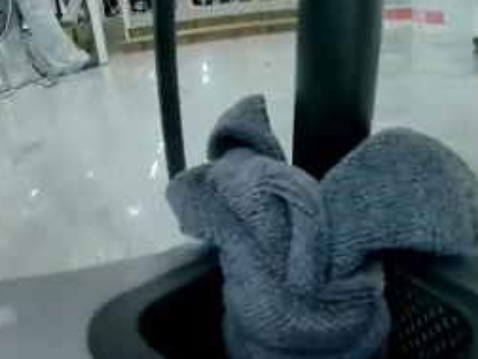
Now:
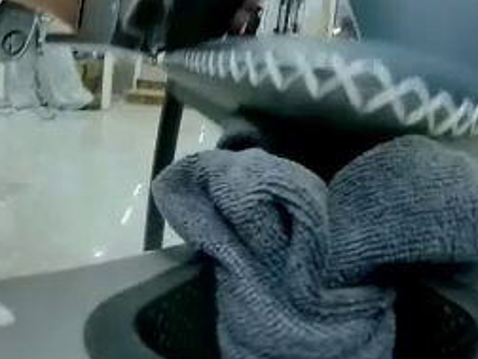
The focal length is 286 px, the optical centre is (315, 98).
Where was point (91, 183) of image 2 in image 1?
[105, 124]
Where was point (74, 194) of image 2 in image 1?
[91, 137]
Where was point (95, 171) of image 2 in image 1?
[107, 114]
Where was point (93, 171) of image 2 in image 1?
[105, 114]
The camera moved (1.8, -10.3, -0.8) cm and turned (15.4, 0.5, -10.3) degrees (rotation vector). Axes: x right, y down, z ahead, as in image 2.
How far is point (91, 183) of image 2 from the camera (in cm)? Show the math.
Same point in image 1: (105, 124)
Lens distortion: too large to triangulate
Depth ≈ 76.1 cm
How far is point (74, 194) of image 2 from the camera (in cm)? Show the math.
Same point in image 1: (91, 137)
Lens distortion: too large to triangulate
Depth ≈ 66.8 cm
